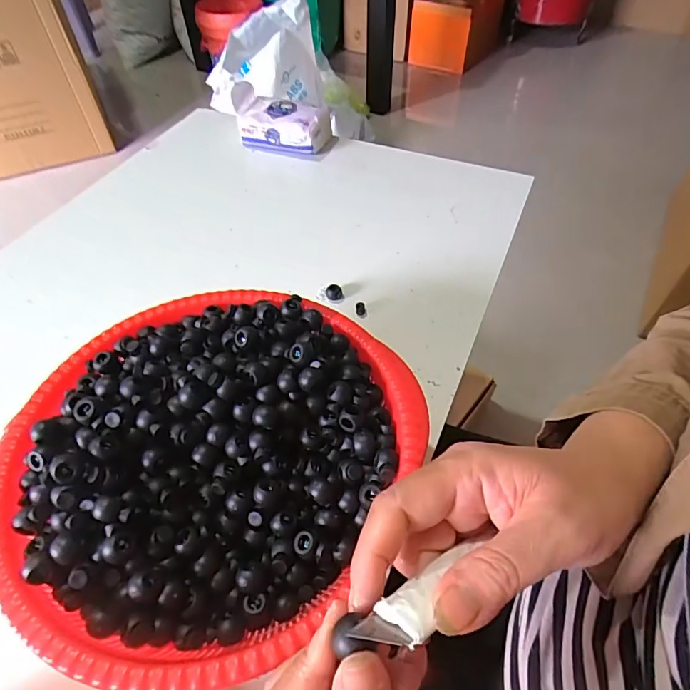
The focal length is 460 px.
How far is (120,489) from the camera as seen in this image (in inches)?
9.97

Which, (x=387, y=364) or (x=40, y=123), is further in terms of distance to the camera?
(x=40, y=123)

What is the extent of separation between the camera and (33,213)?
1.482 metres

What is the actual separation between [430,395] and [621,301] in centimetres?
190.1

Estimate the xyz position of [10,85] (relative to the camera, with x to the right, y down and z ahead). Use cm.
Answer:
(-94.8, -73.4, 131.6)

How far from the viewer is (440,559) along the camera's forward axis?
189 mm

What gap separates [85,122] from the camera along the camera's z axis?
1484mm

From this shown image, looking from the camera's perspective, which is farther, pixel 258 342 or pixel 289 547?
pixel 258 342

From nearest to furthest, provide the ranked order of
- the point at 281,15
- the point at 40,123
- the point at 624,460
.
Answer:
the point at 624,460 → the point at 281,15 → the point at 40,123

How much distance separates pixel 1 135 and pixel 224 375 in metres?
1.621

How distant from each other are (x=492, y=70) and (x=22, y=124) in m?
1.631

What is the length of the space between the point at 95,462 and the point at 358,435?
143 mm

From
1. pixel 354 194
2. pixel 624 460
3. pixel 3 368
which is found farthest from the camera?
pixel 354 194

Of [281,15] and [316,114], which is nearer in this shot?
[316,114]

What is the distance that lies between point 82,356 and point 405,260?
1.043 ft

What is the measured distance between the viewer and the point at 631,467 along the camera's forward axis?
0.202 m

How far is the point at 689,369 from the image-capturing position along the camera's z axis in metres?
0.264

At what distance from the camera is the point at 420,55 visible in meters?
1.917

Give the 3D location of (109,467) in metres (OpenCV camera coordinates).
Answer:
(-0.127, 0.067, 0.251)

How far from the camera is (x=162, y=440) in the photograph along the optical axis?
0.267 meters

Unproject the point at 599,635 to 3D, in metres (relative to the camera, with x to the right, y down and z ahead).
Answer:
(0.127, 0.145, 0.232)

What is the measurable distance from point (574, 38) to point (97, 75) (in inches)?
79.21

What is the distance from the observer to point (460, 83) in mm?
1808
